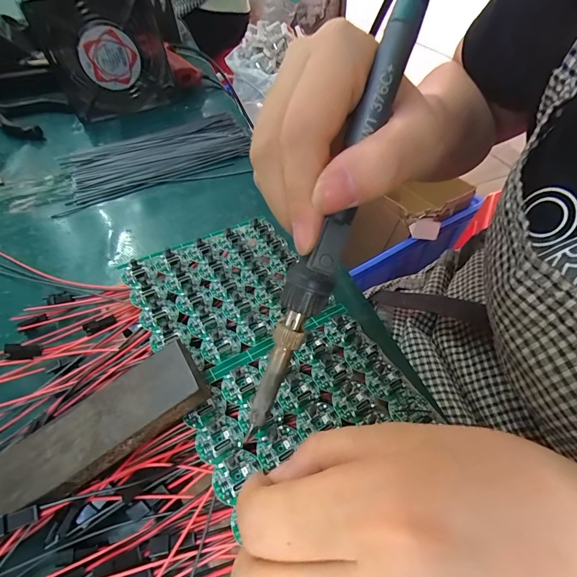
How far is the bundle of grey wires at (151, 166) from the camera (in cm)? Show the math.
Opposite edges: (70, 186), (247, 131)
Actual size ≈ 19.4 cm
Size in the image = √((247 − 70)² + (186 − 131)²) = 185 px
Focal length ≈ 350 px
Depth = focal length × actual size ÷ size in the image = 350 × 19.4 ÷ 185 = 36.7 cm
